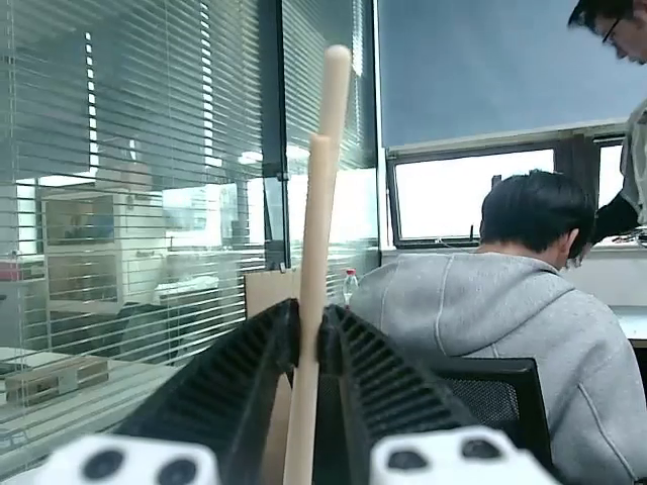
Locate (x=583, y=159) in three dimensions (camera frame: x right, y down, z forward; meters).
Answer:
(1.247, -0.416, 2.271)

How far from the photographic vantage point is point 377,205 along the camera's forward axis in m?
2.491

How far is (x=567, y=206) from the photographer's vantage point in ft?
2.935

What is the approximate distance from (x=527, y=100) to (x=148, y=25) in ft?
5.949

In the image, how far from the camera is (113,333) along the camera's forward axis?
1004 millimetres

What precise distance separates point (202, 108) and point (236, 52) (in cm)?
25.8

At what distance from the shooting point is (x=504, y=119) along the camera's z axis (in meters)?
2.292

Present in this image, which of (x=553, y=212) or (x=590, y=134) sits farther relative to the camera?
(x=590, y=134)

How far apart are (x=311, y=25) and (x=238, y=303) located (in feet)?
3.838

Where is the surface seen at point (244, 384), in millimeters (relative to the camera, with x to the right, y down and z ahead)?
(-19, 30, 97)

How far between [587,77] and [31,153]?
225.4cm

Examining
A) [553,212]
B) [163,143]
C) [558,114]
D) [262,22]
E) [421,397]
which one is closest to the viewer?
[421,397]

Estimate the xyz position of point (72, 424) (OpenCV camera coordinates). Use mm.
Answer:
(-510, 357, 897)

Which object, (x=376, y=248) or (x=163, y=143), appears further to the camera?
(x=376, y=248)

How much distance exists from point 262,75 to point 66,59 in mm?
692

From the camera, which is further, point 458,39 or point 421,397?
point 458,39

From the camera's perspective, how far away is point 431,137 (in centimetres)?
244.7

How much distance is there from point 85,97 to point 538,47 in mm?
2065

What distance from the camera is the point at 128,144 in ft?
3.473

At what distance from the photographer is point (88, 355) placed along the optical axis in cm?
95.1

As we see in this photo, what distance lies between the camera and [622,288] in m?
2.159

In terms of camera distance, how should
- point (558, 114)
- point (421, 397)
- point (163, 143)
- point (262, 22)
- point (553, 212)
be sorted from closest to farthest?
point (421, 397), point (553, 212), point (163, 143), point (262, 22), point (558, 114)

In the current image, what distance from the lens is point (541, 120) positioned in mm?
2226
